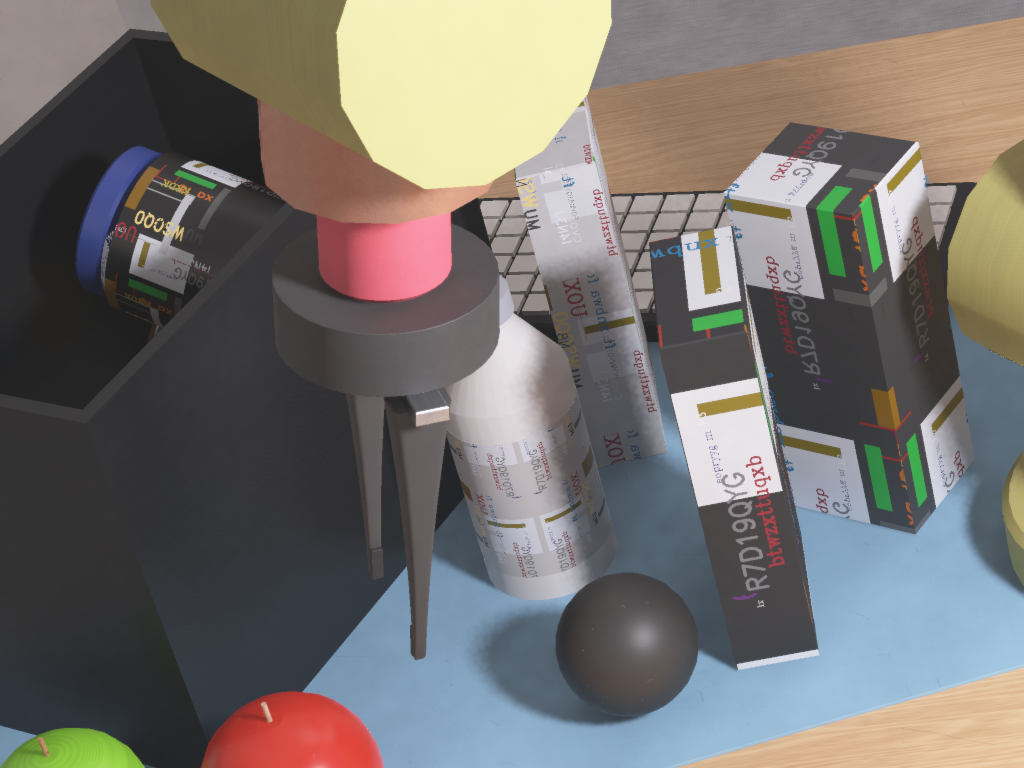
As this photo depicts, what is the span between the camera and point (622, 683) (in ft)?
4.63

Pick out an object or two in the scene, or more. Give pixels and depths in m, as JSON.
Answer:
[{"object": "box", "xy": [853, 323], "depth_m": 1.445}]

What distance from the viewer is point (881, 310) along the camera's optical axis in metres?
1.44

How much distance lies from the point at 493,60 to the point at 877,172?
1.501ft

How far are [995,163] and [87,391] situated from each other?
1.716 ft

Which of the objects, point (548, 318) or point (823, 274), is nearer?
point (823, 274)

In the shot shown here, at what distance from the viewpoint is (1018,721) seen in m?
1.39

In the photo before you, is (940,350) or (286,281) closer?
(286,281)

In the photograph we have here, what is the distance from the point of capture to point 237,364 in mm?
1438

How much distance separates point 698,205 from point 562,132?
0.795ft

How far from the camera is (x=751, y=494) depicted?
1.40 m

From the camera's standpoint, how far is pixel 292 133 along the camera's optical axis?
40.70 inches

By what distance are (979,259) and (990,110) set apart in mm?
448

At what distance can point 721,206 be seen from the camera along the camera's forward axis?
1.76 meters

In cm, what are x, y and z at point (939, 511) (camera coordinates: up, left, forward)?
(-6.3, -21.0, 152.1)

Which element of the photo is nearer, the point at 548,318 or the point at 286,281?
the point at 286,281

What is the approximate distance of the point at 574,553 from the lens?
152.3 cm

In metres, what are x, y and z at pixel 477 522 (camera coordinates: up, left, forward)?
(-0.068, 0.017, 1.526)
